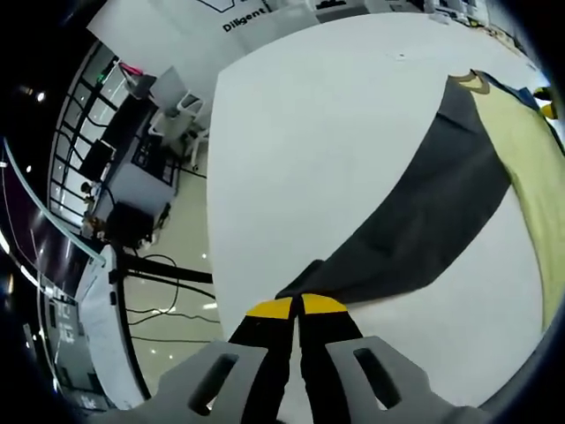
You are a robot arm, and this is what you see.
(1) In terms of distance to the camera, which is greater: the table at 309,132 or the dark grey sleeve at 424,221?
Solution: The table.
(2) Estimate how far from the lens point 146,330 is.
Solution: 1.263 m.
(3) Pick the farther one: point 183,193 or the floor at 182,262.
Solution: Point 183,193.
(4) Straight-line distance, the dark grey sleeve at 424,221 to the table at 309,132?
Solution: 0.192 m.
(5) How much farther from the viewer is point 221,242 than point 441,193?
Solution: 0.111 m.
(6) So how far away from us is point 282,177 in this picture?
Solution: 0.241 m.
